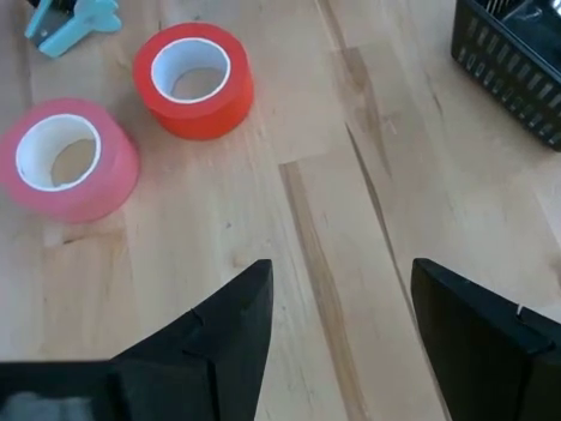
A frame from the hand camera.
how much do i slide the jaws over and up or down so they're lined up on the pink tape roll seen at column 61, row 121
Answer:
That's 0.143 m left and 0.030 m up.
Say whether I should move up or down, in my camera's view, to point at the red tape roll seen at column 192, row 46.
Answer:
It has to go up to point at the red tape roll seen at column 192, row 46.
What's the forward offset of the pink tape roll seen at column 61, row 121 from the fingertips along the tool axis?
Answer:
About 0.112 m, forward only.
